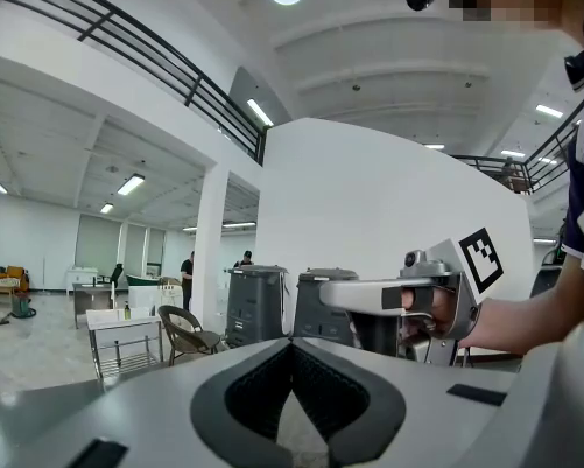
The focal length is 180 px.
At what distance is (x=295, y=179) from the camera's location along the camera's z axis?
2651 mm

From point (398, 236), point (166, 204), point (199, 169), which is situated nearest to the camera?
point (398, 236)

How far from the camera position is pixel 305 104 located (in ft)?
15.85

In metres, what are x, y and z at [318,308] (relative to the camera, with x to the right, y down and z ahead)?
(0.231, 0.631, 1.400)

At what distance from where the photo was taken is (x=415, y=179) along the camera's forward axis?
1.96m

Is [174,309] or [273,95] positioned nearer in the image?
[174,309]

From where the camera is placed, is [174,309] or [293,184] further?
[293,184]

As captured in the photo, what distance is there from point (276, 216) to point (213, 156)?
47.09 inches

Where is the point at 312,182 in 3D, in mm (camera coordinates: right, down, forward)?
(302, -744, 2516)

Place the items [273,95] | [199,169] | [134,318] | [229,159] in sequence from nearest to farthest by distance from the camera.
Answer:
1. [134,318]
2. [229,159]
3. [199,169]
4. [273,95]

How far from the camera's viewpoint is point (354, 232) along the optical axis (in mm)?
2150

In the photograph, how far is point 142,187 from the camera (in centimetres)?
294.3

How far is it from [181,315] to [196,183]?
2.49 m

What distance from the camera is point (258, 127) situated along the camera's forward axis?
304.3cm

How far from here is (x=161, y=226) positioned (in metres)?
5.51

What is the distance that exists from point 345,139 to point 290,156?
0.89m

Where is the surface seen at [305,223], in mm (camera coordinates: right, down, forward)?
(194, -148, 2440)

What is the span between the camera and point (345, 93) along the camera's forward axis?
4.30 meters

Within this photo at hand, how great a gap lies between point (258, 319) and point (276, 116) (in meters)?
4.84

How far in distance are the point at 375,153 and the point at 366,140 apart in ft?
0.85

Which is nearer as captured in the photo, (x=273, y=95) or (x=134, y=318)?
(x=134, y=318)

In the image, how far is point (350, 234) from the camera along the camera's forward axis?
217.0cm

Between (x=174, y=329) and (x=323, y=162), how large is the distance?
103.61 inches
